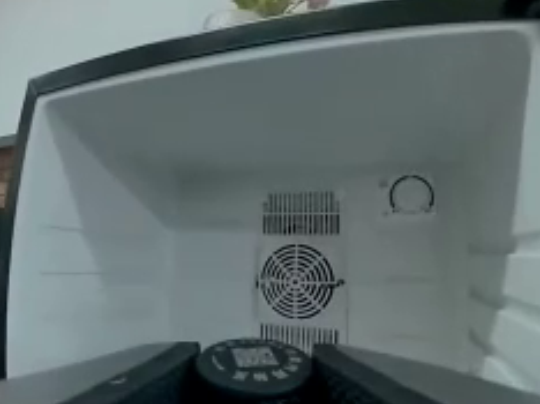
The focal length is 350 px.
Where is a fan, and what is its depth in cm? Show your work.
Pixel: (298, 275)
Opposite edges: (271, 256), (323, 308)
Size in the image = √((323 − 271)² + (308 − 256)²) = 74 px
True size ≈ 8.0 cm
Depth = focal length × true size / size in the image = 350 × 8.0 / 74 = 37.8 cm
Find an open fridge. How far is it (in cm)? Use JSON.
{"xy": [125, 259], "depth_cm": 36.3}
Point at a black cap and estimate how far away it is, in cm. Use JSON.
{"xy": [252, 402], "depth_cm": 8.2}
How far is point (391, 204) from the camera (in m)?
0.36
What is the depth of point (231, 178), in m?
0.42
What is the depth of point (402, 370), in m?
0.08
